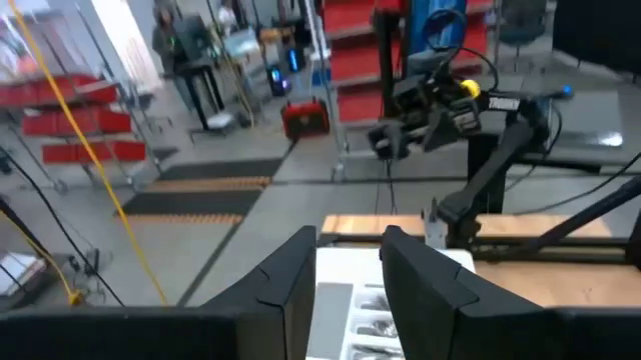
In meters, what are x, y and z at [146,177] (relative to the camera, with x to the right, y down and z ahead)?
(-2.111, -0.071, 3.860)

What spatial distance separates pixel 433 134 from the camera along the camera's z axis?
0.494 m

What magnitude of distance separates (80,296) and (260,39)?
4106 millimetres

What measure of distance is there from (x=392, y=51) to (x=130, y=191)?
3409 millimetres

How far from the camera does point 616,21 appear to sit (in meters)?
2.183

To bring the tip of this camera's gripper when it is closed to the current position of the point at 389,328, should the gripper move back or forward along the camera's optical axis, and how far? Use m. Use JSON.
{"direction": "forward", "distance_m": 0.536}

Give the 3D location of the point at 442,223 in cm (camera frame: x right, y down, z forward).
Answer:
(33.3, 11.2, 90.6)

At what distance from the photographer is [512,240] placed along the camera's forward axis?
2.641 ft

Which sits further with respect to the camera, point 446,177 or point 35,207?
point 35,207

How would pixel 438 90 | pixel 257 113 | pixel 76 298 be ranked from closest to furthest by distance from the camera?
pixel 438 90 < pixel 76 298 < pixel 257 113

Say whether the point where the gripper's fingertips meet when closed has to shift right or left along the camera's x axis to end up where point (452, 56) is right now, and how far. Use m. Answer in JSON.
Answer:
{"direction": "right", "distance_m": 0.211}

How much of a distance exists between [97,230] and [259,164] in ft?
5.418

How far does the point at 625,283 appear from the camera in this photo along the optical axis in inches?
26.66

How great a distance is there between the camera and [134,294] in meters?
2.181

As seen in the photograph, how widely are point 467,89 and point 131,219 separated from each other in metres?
3.265

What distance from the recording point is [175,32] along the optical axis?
4.217 metres

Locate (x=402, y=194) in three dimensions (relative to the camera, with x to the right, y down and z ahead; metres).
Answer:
(0.617, 0.087, 2.537)

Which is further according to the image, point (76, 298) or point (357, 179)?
point (357, 179)

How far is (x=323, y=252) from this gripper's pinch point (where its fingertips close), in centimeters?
78.1

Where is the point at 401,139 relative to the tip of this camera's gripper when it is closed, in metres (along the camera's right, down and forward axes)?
(0.120, -0.093, 0.433)

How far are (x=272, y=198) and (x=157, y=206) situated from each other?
1.224 metres

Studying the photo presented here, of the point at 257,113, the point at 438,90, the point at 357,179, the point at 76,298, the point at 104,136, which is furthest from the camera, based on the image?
the point at 257,113

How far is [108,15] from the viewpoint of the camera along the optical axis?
4.082 meters

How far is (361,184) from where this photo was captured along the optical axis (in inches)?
110.35

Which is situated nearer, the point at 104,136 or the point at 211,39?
the point at 104,136

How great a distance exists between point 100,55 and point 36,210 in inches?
71.53

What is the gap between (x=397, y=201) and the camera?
97.47 inches
